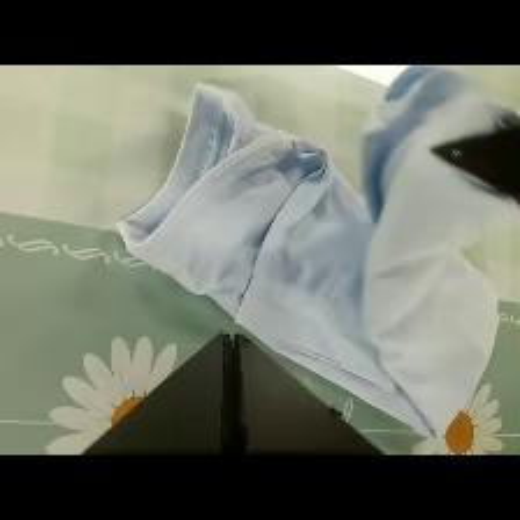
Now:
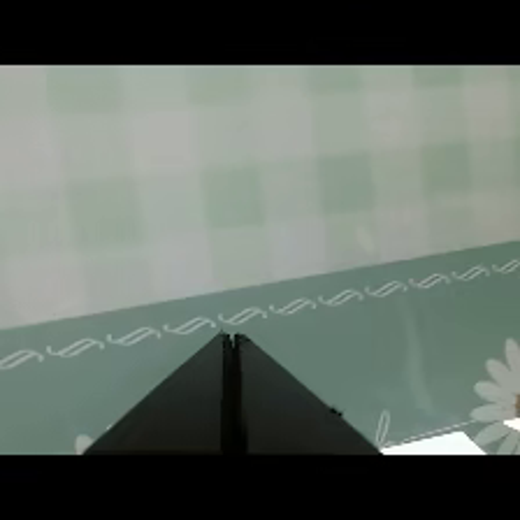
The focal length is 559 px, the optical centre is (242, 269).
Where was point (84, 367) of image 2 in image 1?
[137, 277]
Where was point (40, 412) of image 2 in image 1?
[93, 301]
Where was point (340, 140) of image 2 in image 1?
[346, 179]
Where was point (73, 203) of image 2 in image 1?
[162, 152]
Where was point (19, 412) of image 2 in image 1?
[77, 295]
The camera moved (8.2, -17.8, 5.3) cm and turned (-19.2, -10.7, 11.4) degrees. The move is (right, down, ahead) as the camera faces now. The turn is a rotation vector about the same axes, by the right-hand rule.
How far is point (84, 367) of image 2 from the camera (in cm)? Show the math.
Same point in image 1: (137, 277)
Lens distortion: small
Without the rotation = (137, 277) rotated by (19.2, 10.7, -11.4) degrees = (225, 97)
Parallax in y = 97 - 367 = -270 px
Pixels from centre = 97 - 269 = -172 px
Depth = (focal length * move down - pixels from centre * move ahead) / parallax = (559 * (-17.8) - (-172) * 5.3) / (-270) = (-9950.2 - (-911.6)) / (-270) = -9038.6 / (-270) = 33.5 cm
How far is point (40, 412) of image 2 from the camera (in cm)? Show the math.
Same point in image 1: (93, 301)
Lens distortion: small
Without the rotation = (93, 301) rotated by (19.2, 10.7, -11.4) degrees = (189, 131)
Parallax in y = 131 - 412 = -281 px
Pixels from centre = 131 - 269 = -138 px
Depth = (focal length * move down - pixels from centre * move ahead) / parallax = (559 * (-17.8) - (-138) * 5.3) / (-281) = (-9950.2 - (-731.4)) / (-281) = -9218.8 / (-281) = 32.8 cm
